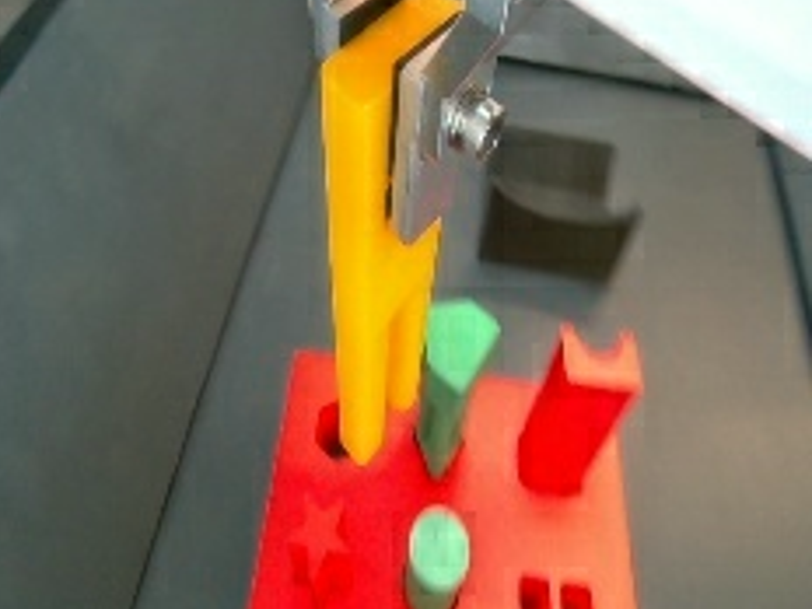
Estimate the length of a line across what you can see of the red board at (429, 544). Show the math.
Real size ≈ 22.8 cm
Opposite edges: (264, 544), (628, 544)
Apparent size = 628 − 264 = 364 px
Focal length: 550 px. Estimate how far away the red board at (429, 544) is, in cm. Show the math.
Depth = focal length × real size ÷ apparent size = 550 × 22.8 ÷ 364 = 34.5 cm
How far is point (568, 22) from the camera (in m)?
0.61
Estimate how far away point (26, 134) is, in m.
0.38
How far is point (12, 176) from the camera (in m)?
0.37
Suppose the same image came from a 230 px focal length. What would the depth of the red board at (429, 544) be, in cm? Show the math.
Depth = focal length × real size ÷ apparent size = 230 × 22.8 ÷ 364 = 14.4 cm
